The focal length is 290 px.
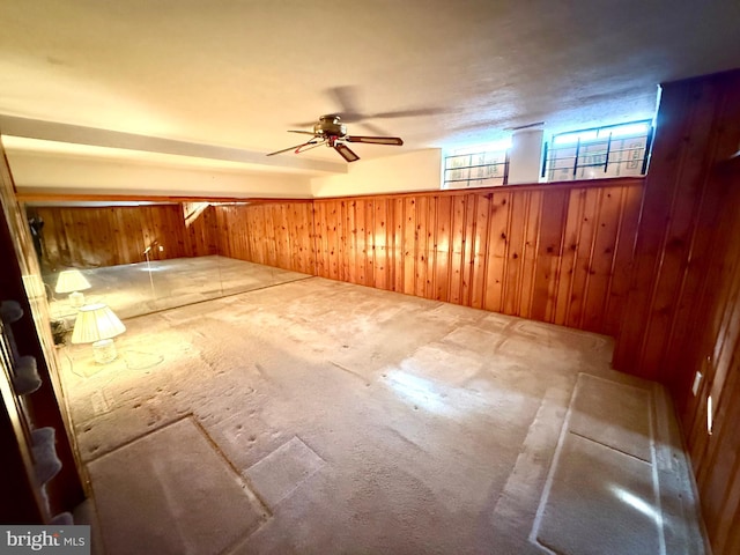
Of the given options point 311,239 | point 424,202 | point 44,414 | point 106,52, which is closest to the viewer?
point 44,414

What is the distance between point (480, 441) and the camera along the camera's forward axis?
1.92 m

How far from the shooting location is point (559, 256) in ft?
12.0

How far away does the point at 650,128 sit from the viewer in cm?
309

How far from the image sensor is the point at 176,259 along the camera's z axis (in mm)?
5980

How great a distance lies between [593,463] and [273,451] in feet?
6.41

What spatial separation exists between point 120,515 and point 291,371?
1.42m

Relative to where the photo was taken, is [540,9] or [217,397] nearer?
[540,9]

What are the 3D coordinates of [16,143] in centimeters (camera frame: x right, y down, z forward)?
(-363, -137, 299)

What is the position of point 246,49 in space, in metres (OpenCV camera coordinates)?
(-0.72, -1.33, 1.69)

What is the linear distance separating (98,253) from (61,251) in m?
0.60

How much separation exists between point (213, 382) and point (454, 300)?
3.48 m

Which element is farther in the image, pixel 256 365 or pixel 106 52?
pixel 256 365

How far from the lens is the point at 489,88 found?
2.30 m

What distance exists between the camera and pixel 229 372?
2754 mm

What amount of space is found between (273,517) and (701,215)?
3.51 metres

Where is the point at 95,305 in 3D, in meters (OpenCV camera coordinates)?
(-2.57, 0.27, 2.72)

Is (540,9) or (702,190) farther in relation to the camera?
(702,190)

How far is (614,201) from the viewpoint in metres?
3.20

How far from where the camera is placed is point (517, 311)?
13.3 ft

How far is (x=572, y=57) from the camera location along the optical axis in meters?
1.83

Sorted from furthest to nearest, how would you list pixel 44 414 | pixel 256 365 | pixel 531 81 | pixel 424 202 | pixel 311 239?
pixel 311 239
pixel 424 202
pixel 256 365
pixel 531 81
pixel 44 414

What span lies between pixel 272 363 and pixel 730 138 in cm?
411
